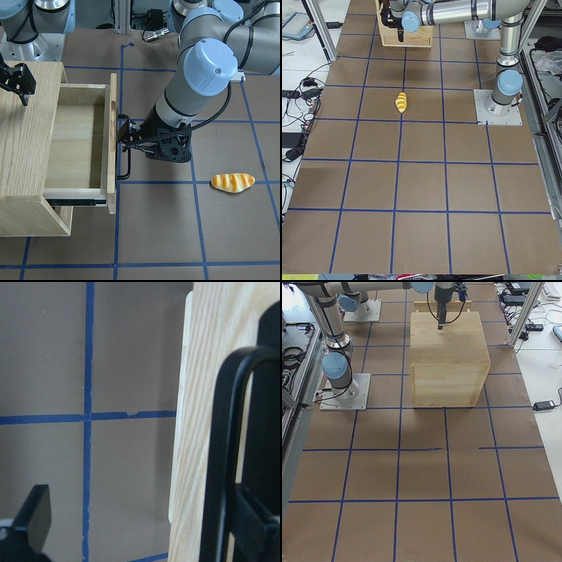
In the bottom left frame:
Prompt: What distance is the handle at (220, 459) from the camera at, in m?
Response: The camera is 0.129 meters from the handle at (220, 459).

Prompt: Q: lateral offset of the handle at (220, 459) from the end effector's fingertips. I need it in m.
Response: Approximately 0.036 meters to the right.

